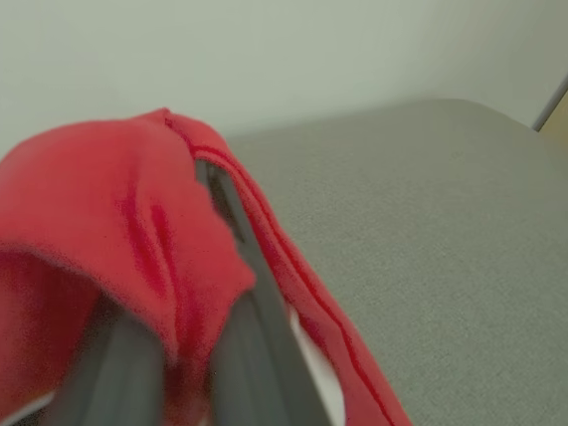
- need distance the seat at (520, 246) to the surface at (306, 62)
[A] 15.7 cm
[B] 47.0 cm
[C] 27.2 cm
[D] 81.3 cm
- C
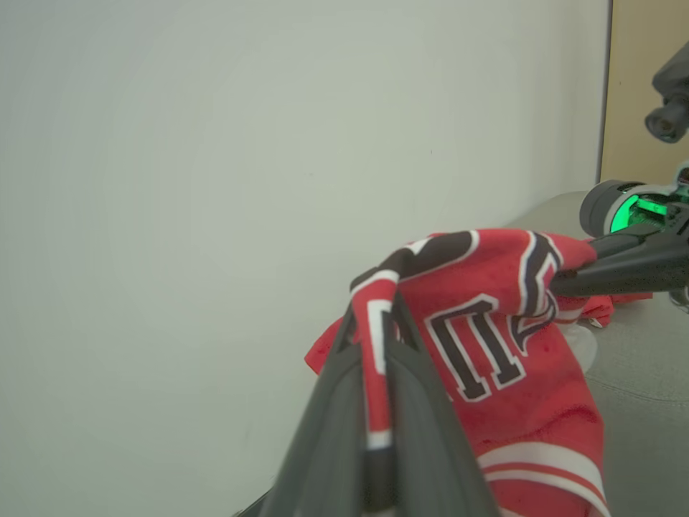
- need distance the grey seat at (662, 373) to the surface at (13, 257)
[A] 73.9 cm
[B] 10.1 cm
[C] 38.1 cm
[D] 19.7 cm
- A
